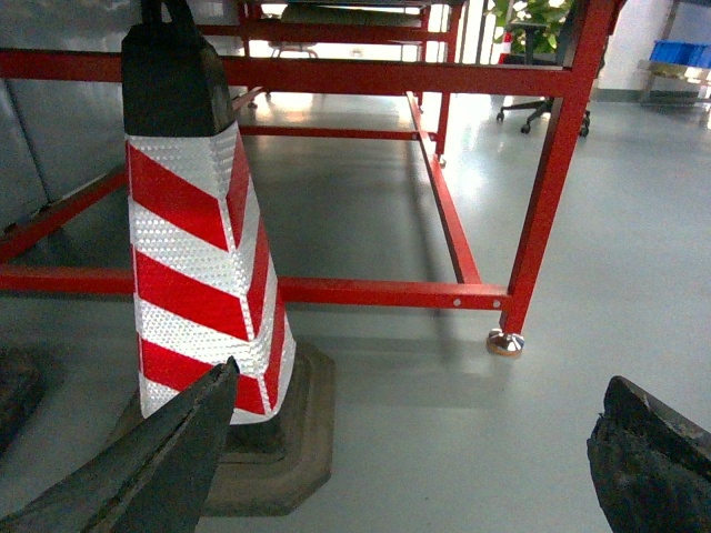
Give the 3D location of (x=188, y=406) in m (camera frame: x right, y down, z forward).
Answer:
(-0.033, 0.025, 0.083)

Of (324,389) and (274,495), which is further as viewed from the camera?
(324,389)

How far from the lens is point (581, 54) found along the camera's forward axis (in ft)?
2.108

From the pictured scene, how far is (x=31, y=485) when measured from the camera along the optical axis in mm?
655

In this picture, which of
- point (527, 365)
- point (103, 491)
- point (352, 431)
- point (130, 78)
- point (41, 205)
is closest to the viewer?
point (103, 491)

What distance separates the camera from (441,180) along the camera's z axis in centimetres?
141.6

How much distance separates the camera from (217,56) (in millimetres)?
507

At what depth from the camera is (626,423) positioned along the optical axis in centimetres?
8.8

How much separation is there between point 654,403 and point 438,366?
844 millimetres

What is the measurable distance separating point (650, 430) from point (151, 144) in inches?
20.59

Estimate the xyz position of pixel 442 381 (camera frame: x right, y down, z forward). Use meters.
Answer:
(0.156, 0.209, 0.876)

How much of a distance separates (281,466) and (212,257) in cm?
34.5

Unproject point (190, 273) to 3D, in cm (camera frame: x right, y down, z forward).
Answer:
(-21.2, -0.2, 54.5)

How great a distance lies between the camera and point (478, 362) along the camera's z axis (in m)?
0.924

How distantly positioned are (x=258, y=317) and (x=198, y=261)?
0.372 ft

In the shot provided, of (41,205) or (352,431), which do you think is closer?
(352,431)

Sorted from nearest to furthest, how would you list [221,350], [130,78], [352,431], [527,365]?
[130,78]
[221,350]
[352,431]
[527,365]

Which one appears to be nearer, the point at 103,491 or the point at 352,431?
the point at 103,491

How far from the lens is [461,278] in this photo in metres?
0.947

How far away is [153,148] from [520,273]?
2.166 feet

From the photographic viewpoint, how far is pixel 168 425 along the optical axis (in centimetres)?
7.8

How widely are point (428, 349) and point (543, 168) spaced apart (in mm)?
430

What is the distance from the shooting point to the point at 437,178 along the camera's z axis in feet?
4.690
